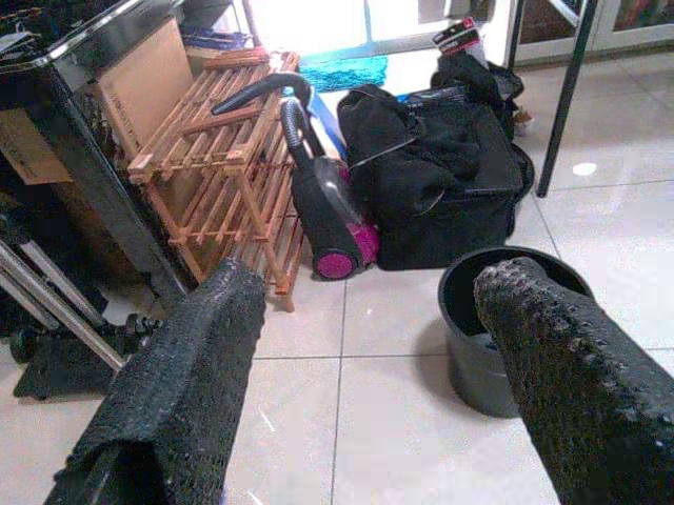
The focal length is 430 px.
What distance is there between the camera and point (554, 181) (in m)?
1.18

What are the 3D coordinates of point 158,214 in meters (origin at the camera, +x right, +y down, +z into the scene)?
(-0.372, -0.068, 0.886)

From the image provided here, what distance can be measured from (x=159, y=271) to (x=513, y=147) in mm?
915

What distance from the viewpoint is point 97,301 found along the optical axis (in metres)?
1.14

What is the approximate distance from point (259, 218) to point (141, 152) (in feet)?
0.89

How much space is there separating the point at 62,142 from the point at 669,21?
1862 millimetres

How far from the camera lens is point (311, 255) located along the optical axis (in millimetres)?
1153

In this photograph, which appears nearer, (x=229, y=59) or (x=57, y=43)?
(x=57, y=43)

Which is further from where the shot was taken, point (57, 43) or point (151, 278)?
point (151, 278)

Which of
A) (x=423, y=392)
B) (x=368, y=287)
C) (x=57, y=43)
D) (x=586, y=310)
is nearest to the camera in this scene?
(x=586, y=310)

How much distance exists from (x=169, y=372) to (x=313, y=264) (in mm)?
996

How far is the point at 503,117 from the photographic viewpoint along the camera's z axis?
1.20 metres

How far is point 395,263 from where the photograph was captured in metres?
1.06

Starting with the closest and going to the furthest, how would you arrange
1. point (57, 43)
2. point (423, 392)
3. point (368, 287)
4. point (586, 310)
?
1. point (586, 310)
2. point (57, 43)
3. point (423, 392)
4. point (368, 287)

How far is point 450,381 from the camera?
85.5 cm

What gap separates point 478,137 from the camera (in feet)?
3.34

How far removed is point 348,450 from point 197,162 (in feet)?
2.04

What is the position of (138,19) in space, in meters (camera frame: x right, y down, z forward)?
(-0.414, -0.477, 0.884)

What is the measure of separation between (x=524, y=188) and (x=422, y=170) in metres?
0.28

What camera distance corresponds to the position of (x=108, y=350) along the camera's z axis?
611mm

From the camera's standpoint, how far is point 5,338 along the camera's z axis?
1.17 meters

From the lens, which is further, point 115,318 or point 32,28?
point 115,318

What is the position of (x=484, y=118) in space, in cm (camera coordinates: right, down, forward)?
(38.5, -33.0, 108.2)
